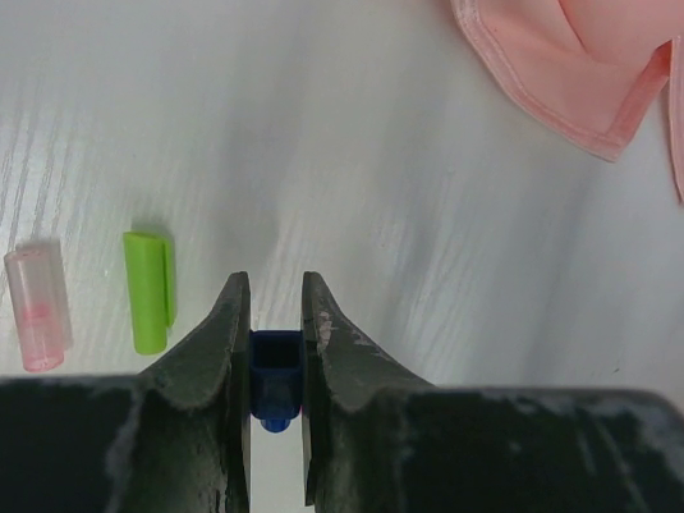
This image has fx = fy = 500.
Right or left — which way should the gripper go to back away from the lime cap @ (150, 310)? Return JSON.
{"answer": "right"}
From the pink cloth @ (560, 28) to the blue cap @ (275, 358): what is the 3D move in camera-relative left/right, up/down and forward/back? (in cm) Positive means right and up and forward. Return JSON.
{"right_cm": -9.3, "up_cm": -9.5, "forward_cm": -4.7}
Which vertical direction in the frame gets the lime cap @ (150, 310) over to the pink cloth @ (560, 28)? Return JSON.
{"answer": "up"}
